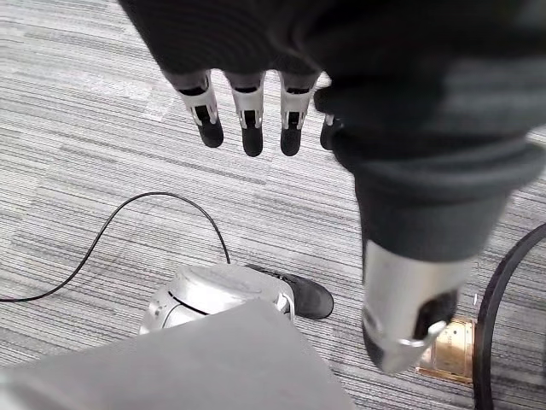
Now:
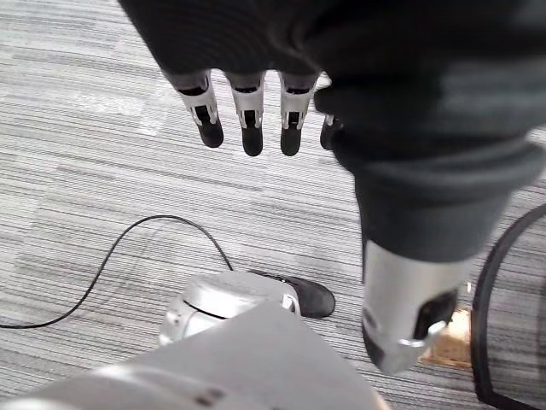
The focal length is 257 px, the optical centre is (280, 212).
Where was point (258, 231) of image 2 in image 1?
[258, 225]
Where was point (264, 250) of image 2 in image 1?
[264, 245]
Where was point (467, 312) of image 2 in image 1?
[472, 324]
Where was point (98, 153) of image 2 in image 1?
[102, 135]
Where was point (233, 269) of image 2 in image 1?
[230, 262]
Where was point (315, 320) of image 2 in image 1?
[311, 321]
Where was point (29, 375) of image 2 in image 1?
[18, 353]
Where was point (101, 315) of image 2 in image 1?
[94, 299]
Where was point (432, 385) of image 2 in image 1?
[429, 399]
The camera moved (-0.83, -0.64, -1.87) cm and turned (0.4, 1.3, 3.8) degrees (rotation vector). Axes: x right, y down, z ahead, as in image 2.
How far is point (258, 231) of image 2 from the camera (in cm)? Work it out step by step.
In image 1: (258, 225)
Lens distortion: small
With the camera's turn undone = (258, 225) rotated by (-0.4, -1.3, -3.8) degrees = (253, 228)
Disparity in x = 253 - 258 = -5 px, too small to triangulate
Estimated depth ≈ 56.5 cm
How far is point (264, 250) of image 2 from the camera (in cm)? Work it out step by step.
In image 1: (264, 245)
Lens distortion: small
With the camera's turn undone = (264, 245) rotated by (-0.4, -1.3, -3.8) degrees = (260, 248)
Disparity in x = 260 - 264 = -4 px, too small to triangulate
Estimated depth ≈ 55.3 cm
